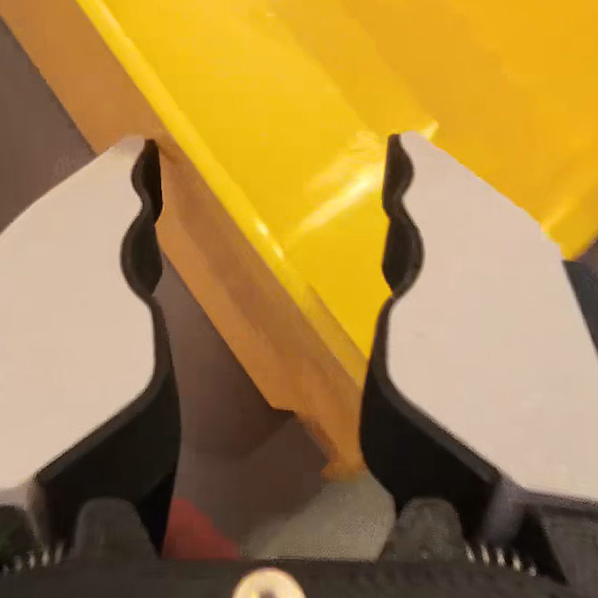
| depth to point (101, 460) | 7 cm |
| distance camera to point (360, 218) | 23 cm |
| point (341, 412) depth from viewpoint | 14 cm |
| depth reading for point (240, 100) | 23 cm |
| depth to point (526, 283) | 9 cm |
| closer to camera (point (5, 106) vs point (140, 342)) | point (140, 342) |
